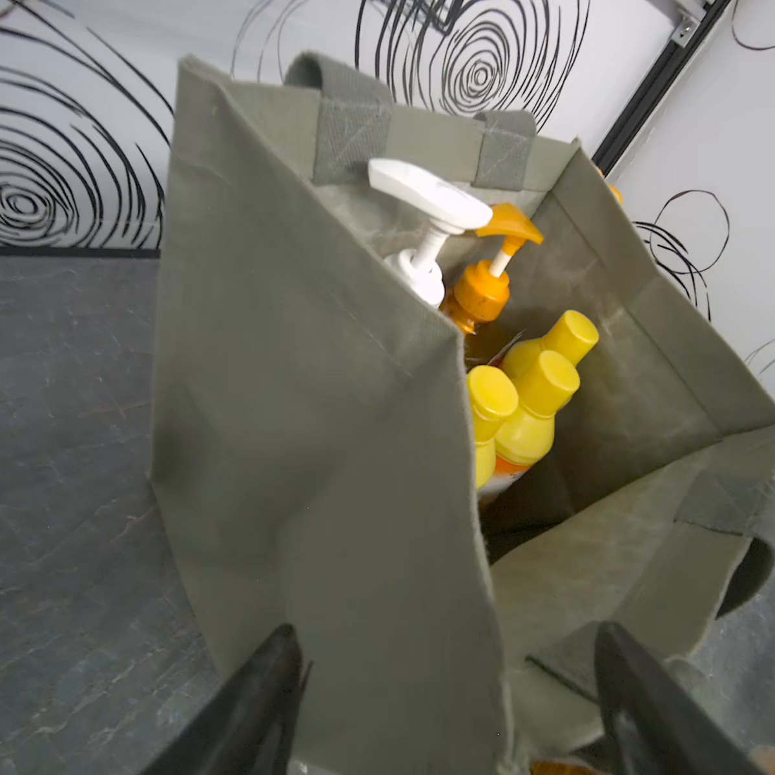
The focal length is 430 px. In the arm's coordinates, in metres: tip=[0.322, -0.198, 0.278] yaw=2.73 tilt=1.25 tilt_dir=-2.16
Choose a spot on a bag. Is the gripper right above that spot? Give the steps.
Bag: pixel (314, 343)
Spot straight below the gripper: (252, 750)
Gap right in the picture ≈ -0.041 m (as if seen from straight overhead; perspective puts the point's pixel right of the landing spot)
Gap up in the picture ≈ 0.089 m
Picture right, in the arm's axes = (cos(yaw), sin(yaw)) = (cos(2.73), sin(2.73)) = (-0.916, 0.400)
Picture up, in the arm's axes = (-sin(yaw), cos(yaw)) = (-0.400, -0.916)
Move = gap right × picture right + gap up × picture up = -0.041 × (-0.916, 0.400) + 0.089 × (-0.400, -0.916) = (0.002, -0.098) m
Goal = tip + move = (0.322, -0.198) + (0.002, -0.098) = (0.324, -0.296) m
Distance to move = √(0.002² + (-0.098)²) = 0.098 m
Lined up (within 0.02 m)? 0.098 ≥ 0.02, so no
